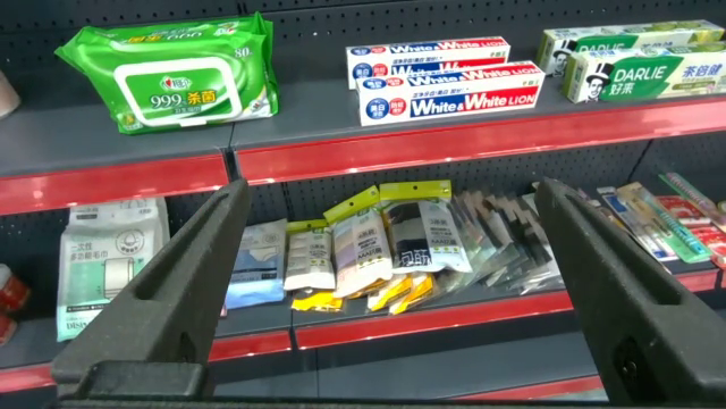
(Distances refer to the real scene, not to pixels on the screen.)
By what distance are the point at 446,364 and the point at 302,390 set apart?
0.379 m

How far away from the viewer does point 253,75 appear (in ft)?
1.343

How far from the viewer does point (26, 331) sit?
28.16 inches

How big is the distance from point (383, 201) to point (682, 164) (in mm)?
773

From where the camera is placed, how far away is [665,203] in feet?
2.843

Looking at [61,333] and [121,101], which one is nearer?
[121,101]

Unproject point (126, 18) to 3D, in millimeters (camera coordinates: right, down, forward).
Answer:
(-363, -295, 579)

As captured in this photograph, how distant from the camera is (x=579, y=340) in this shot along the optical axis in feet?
3.251

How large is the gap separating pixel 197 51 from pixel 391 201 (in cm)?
49.7

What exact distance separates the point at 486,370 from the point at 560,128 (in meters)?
0.745

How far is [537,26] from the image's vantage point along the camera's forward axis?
635 millimetres

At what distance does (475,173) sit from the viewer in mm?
844

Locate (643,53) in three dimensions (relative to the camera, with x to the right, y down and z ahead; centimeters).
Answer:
(32.3, -17.5, 42.0)

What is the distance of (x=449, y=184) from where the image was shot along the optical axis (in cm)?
81.6

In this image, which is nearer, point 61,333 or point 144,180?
point 144,180

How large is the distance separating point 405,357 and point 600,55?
0.830 m

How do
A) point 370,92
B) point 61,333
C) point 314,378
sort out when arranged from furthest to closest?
point 314,378 > point 61,333 > point 370,92

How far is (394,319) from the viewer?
0.699m

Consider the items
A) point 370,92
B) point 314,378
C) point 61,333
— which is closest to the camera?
point 370,92

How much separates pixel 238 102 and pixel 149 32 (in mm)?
116

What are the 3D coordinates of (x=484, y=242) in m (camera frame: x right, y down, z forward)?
(0.250, 0.069, 0.745)

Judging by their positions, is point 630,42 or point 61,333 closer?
point 630,42

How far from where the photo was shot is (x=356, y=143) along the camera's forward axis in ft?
1.366
